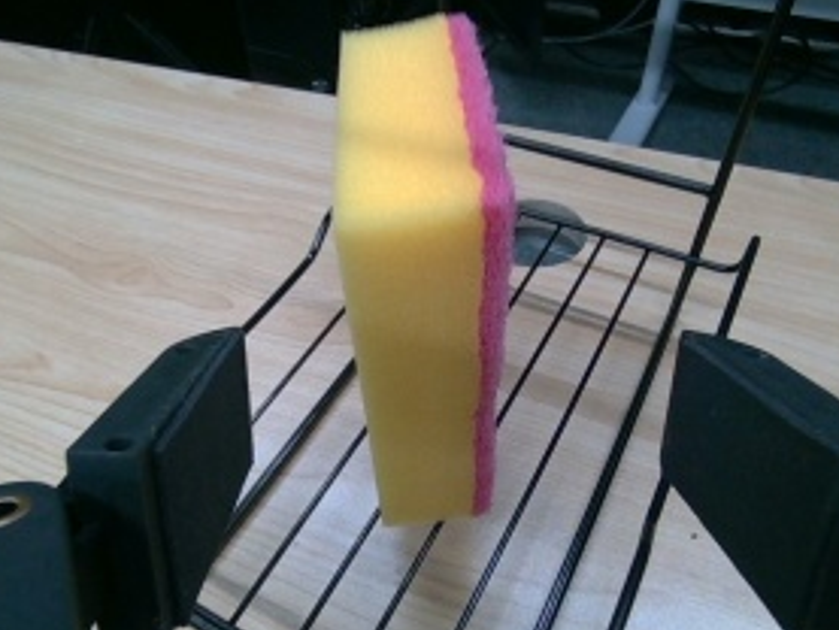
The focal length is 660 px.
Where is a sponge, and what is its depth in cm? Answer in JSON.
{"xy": [425, 207], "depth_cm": 10.6}
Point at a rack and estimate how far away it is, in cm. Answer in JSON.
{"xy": [422, 616], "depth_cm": 20.2}
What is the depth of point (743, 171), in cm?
33.3
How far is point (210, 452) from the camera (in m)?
0.084
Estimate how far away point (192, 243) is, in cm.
33.0
